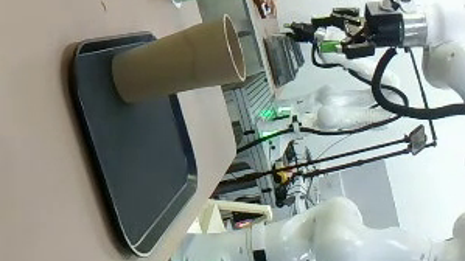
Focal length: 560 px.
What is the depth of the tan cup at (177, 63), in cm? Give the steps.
True size ≈ 7.1 cm
Opposite edges: (171, 34), (183, 91)
Size in the image = √((183 − 171)² + (91 − 34)²) = 58 px
Distance = focal length × true size / size in the image = 560 × 7.1 / 58 = 68.6 cm
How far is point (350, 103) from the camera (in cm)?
269.7
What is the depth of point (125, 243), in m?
0.633
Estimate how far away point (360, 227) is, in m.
1.073
